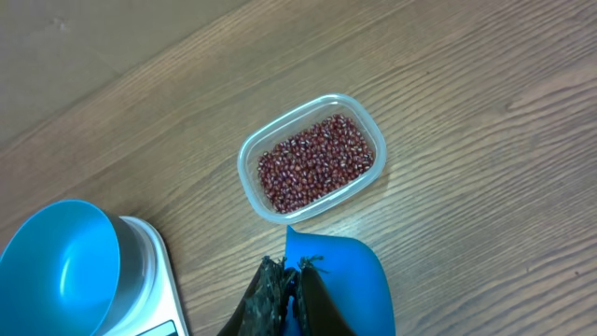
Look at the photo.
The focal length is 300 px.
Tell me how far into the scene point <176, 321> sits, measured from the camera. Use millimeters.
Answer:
It's about 366 millimetres away.
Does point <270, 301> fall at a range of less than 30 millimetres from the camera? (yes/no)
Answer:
no
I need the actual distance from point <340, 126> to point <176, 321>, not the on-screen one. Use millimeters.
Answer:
Best guess: 310 millimetres.
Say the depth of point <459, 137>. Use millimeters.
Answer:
Approximately 374 millimetres.
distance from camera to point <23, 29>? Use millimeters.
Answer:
About 423 millimetres from the camera.
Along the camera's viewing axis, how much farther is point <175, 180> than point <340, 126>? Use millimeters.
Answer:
82 millimetres more distance.
